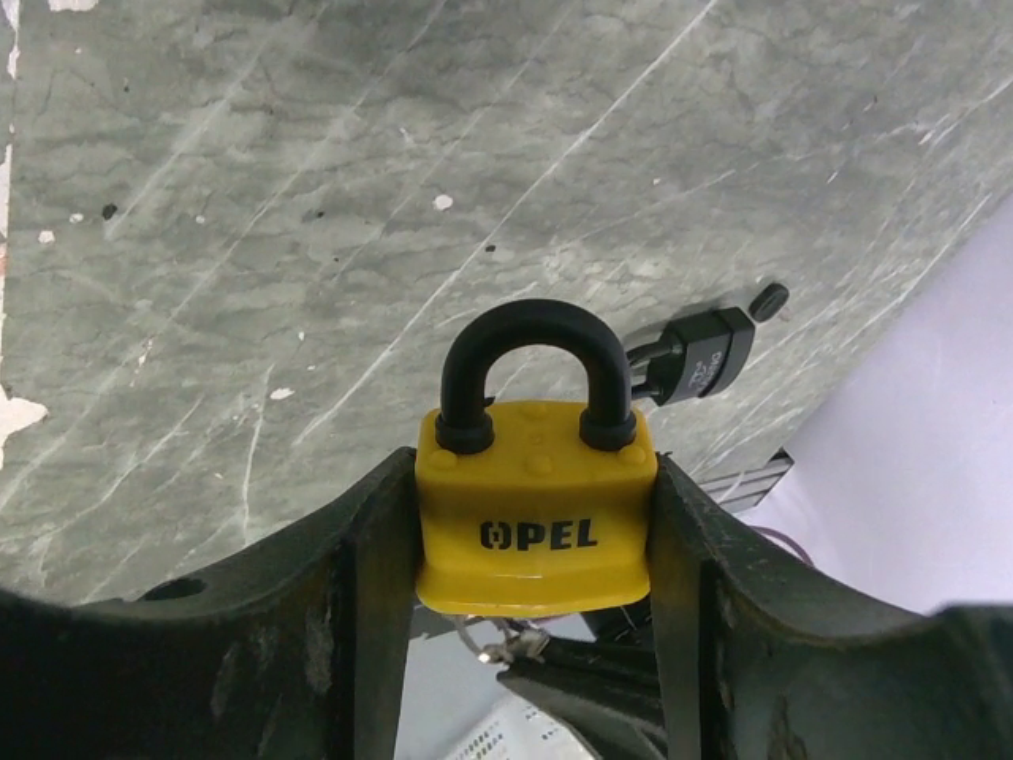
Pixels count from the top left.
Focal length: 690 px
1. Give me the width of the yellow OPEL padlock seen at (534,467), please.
About 4.3 centimetres, judging by the image.
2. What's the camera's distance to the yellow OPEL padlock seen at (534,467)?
Around 12.1 centimetres.
